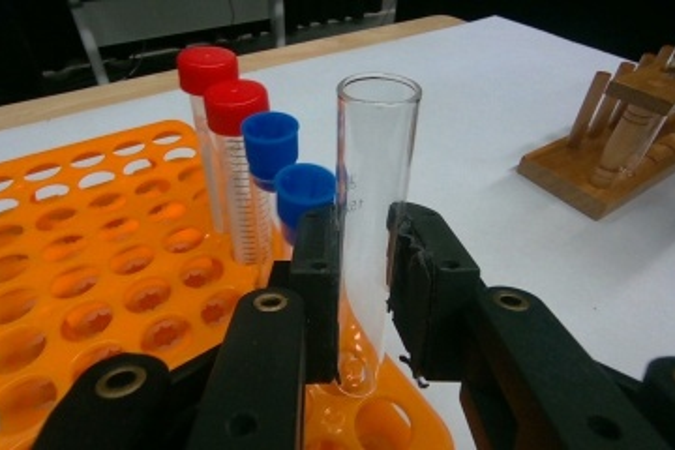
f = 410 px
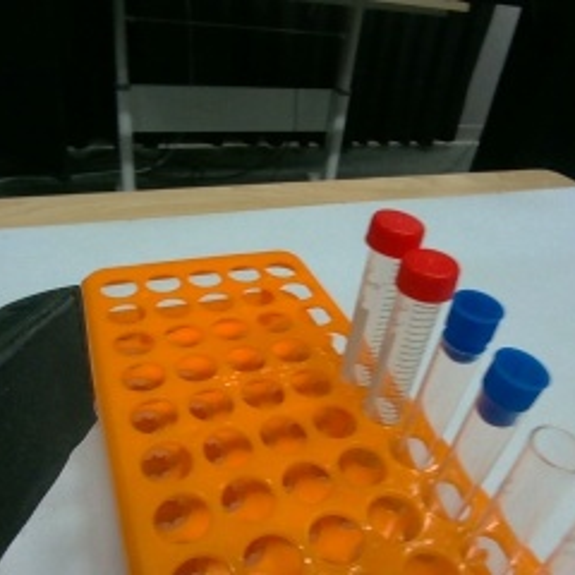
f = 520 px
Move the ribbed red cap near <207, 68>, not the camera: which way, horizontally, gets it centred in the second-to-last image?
right
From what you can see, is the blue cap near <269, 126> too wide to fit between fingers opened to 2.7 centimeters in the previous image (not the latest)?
No.
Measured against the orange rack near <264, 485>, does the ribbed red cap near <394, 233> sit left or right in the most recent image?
right
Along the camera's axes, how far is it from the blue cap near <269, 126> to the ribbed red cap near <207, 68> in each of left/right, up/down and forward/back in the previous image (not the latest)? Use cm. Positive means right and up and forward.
[-2.4, +2.4, +1.9]
